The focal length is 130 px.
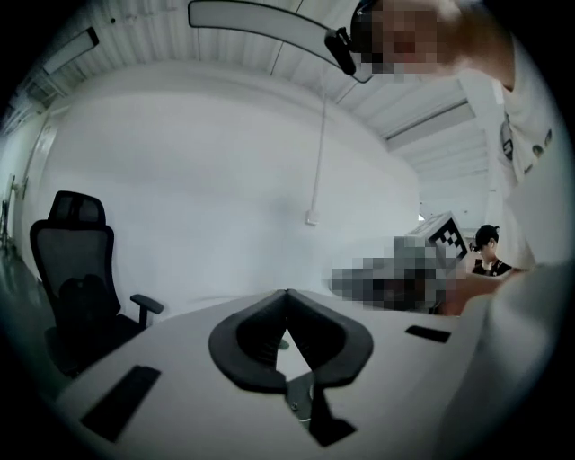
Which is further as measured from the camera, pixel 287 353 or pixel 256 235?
pixel 256 235

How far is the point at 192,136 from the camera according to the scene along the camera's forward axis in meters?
0.665

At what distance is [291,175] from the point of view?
897 millimetres

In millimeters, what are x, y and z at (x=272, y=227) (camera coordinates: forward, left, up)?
(854, 90, 3)

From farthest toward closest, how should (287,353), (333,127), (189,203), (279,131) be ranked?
(333,127)
(279,131)
(189,203)
(287,353)

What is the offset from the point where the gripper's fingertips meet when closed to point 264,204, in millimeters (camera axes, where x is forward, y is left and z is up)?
(725, 148, 203)

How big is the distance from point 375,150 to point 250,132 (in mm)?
1351

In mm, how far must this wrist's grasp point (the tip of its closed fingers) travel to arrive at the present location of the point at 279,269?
788

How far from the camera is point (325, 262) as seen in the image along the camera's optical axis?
0.991 meters

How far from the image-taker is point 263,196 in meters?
0.833

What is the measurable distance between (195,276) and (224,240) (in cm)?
28.1

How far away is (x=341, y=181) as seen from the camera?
41.44 inches

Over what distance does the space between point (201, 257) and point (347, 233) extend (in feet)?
3.496

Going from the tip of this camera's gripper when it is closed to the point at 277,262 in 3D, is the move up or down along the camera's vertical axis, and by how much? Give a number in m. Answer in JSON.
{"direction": "down", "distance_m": 0.171}

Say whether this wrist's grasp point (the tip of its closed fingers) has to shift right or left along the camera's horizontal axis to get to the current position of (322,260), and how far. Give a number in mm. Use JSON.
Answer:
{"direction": "right", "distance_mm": 262}

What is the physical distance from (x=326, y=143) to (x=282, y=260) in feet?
3.270

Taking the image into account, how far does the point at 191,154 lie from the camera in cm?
67.3

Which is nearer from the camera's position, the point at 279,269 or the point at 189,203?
the point at 189,203

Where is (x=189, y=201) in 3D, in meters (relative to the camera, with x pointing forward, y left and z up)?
(0.681, 0.566, 0.154)

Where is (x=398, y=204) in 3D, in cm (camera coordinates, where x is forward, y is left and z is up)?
(138.8, -137.7, 29.5)

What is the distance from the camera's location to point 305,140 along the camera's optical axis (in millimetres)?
936

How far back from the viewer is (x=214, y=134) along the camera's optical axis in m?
0.713

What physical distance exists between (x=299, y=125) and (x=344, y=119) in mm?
578

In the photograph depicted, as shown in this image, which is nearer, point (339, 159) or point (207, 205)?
point (207, 205)

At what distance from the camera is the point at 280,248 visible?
871 mm

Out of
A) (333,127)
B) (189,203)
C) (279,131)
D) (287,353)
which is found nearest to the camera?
(287,353)

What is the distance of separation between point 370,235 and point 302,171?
2.881 feet
